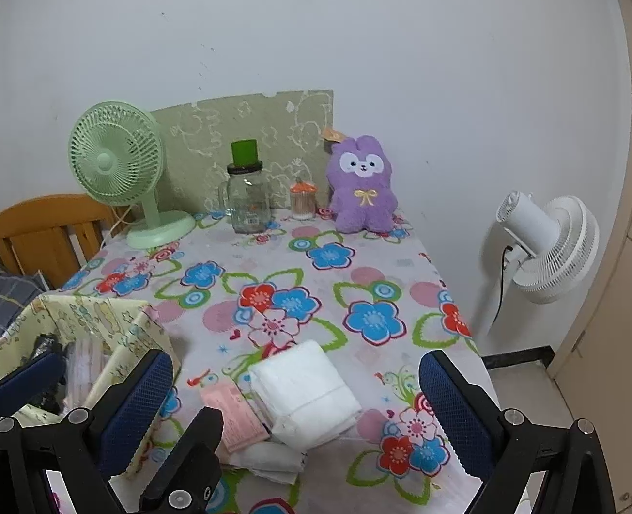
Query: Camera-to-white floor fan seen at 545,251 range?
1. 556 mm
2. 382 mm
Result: 1
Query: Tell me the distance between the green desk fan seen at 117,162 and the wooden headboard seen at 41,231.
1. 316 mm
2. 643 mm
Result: 2
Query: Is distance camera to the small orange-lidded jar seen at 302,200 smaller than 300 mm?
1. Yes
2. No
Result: 2
